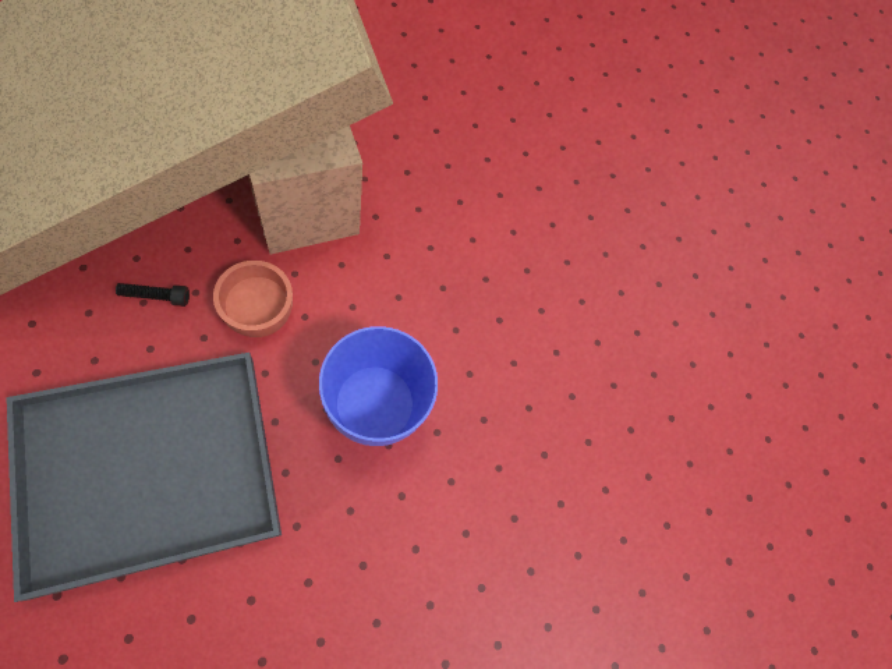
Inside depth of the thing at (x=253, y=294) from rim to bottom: 1.1 centimetres
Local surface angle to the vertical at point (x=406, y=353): 7 deg
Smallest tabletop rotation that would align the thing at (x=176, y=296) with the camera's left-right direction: 3 deg
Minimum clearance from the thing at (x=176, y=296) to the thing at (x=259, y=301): 1.3 centimetres
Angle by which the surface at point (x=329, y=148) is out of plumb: 90 deg
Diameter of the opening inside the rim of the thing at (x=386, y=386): 4.4 centimetres
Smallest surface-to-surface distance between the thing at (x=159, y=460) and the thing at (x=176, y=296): 2.9 centimetres
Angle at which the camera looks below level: 68 deg
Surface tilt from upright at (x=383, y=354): 12 deg
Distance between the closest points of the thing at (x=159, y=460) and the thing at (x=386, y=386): 2.9 centimetres
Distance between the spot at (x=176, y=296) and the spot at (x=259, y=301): 3.5 centimetres
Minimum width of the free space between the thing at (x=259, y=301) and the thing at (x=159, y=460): 0.9 centimetres
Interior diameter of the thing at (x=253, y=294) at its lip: 2.9 centimetres
